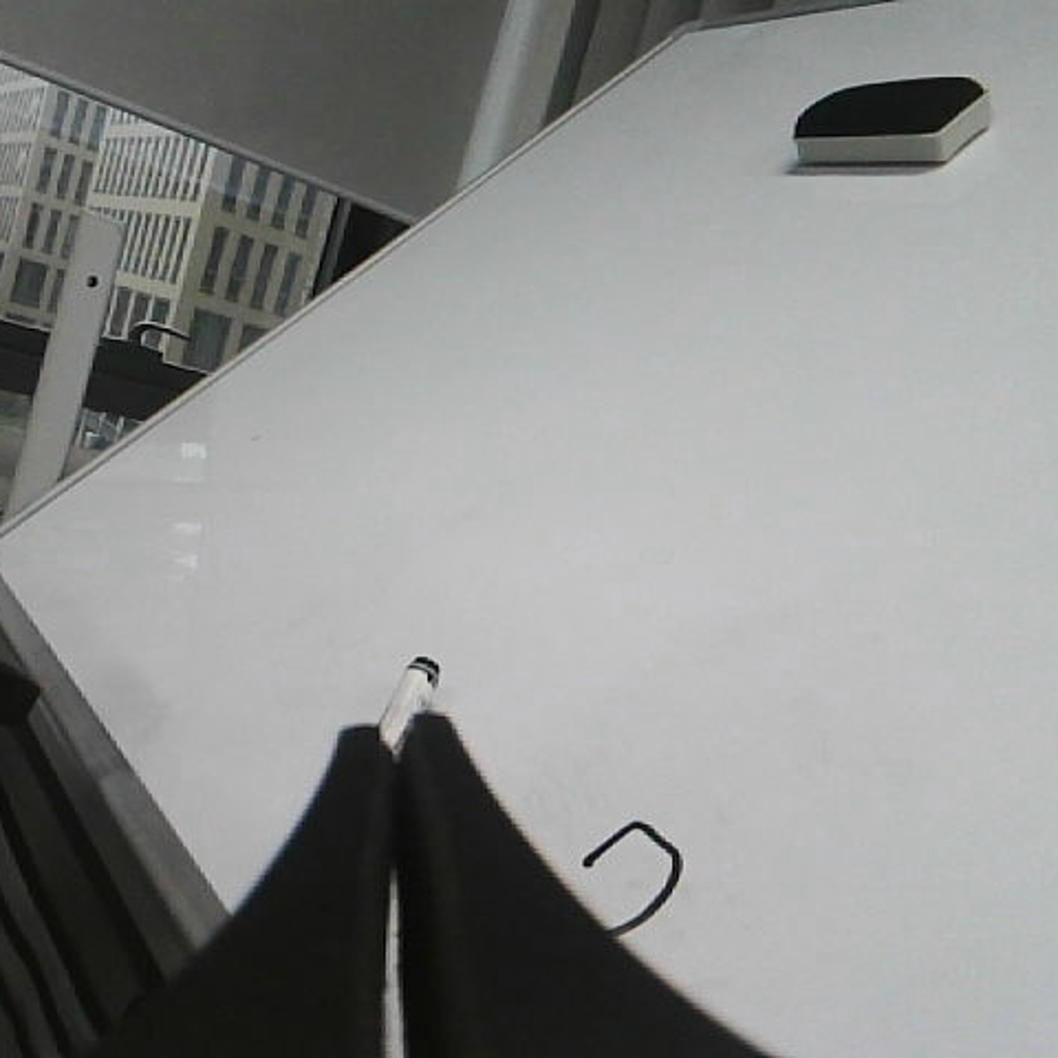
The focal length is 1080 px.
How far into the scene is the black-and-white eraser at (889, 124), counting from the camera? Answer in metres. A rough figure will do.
0.67
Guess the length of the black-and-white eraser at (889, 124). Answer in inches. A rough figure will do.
5
